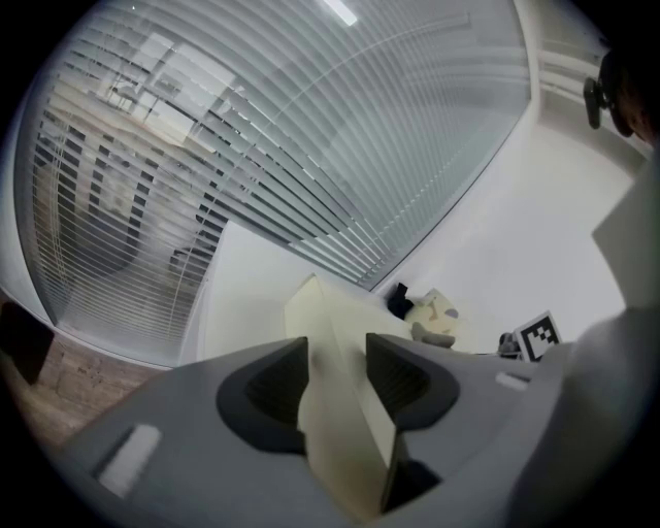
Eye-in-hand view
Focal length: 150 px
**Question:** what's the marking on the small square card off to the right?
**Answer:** A black and white fiducial-style pattern

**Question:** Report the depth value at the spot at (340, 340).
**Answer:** Approximately 10.0 cm

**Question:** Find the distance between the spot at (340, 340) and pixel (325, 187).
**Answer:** Approximately 28.0 cm

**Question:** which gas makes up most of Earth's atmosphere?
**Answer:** Nitrogen

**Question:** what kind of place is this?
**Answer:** It looks like an indoor room, with a large window covered by blinds and a wood-look floor.

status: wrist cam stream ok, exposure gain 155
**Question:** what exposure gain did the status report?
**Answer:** The reported exposure gain is 155.

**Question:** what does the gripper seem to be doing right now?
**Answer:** Holding a pale, flat-sided object

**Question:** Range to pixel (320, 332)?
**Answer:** Approximately 10.8 cm

